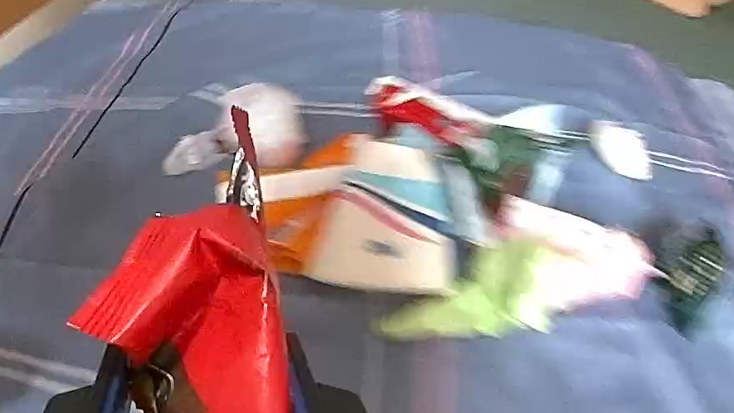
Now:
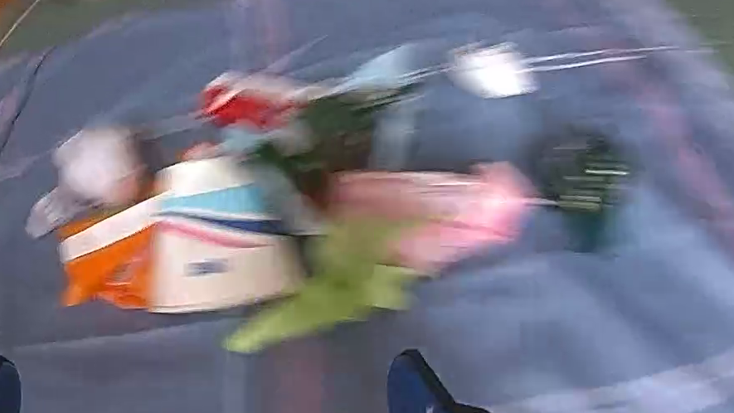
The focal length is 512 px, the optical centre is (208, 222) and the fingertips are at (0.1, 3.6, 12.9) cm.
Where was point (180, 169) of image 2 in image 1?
[371, 148]
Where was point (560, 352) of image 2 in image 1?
[647, 406]
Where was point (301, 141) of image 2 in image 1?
[488, 157]
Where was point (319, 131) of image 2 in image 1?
[502, 153]
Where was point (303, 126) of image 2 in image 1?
[490, 145]
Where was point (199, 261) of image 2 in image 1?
[376, 240]
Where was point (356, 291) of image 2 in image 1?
[504, 308]
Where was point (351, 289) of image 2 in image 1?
[498, 304]
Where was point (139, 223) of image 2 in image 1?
[316, 187]
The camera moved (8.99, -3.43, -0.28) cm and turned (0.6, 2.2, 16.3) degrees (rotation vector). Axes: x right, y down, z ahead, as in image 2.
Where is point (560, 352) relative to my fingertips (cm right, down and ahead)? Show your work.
Same point in image 1: (647, 406)
Lens distortion: too large to triangulate
Depth ≈ 22.1 cm
Right of the camera ≈ 18.9 cm
Down from the camera ≈ 7.0 cm
Offset = (right, down, depth) − fingertips = (18.9, 7.0, 22.1) − (0.1, 3.6, 12.9) = (18.8, 3.4, 9.2) cm
Would the fingertips close on that exact spot? no
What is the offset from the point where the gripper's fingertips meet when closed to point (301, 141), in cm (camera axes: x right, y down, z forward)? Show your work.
Same point in image 1: (488, 157)
Lens distortion: too large to triangulate
Depth ≈ 29.2 cm
Right of the camera = (x − centre x) × depth / focal length = (301 − 208) × 29.2 / 512 = 5.3 cm
Down from the camera = (y − centre y) × depth / focal length = (141 − 222) × 29.2 / 512 = -4.6 cm
Offset = (right, down, depth) − fingertips = (5.3, -4.6, 29.2) − (0.1, 3.6, 12.9) = (5.2, -8.2, 16.3) cm
Would the fingertips close on that exact spot? no
